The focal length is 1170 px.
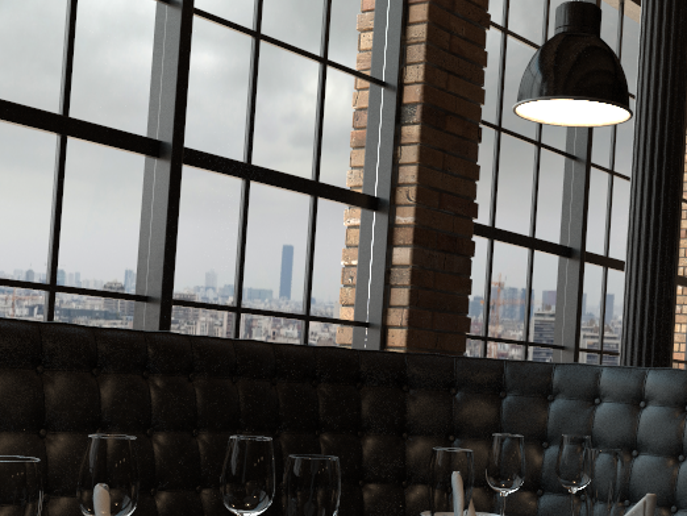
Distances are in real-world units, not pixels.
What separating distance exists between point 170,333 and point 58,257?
59 centimetres

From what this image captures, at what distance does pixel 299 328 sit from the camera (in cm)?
486

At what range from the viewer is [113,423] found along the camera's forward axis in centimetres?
340

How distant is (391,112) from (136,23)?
4.45 ft

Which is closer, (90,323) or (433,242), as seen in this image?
(90,323)

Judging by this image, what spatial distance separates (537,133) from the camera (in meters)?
6.26

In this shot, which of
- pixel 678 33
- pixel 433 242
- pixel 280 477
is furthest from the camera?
pixel 433 242

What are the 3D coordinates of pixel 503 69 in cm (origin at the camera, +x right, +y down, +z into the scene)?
(82, -96, 599)

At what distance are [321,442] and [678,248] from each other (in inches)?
162

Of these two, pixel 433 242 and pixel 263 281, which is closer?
pixel 263 281

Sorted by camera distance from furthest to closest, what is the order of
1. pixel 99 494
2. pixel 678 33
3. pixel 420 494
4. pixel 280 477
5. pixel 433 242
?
pixel 433 242
pixel 678 33
pixel 420 494
pixel 280 477
pixel 99 494

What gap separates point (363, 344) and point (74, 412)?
204 cm

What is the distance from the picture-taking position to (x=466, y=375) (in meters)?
4.25

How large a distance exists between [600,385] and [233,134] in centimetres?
170

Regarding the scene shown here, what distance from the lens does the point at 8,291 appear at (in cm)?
386

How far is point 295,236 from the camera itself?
4.85 meters

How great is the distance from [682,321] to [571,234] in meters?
1.61

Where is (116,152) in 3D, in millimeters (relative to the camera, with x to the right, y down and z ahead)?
(-776, -361, 4186)

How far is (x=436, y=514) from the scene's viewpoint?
8.31ft

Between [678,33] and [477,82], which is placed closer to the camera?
[678,33]

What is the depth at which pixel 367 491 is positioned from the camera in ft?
13.3

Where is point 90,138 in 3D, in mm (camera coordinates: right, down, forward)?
(-843, -395, 4086)

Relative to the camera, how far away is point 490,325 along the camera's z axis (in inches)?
233
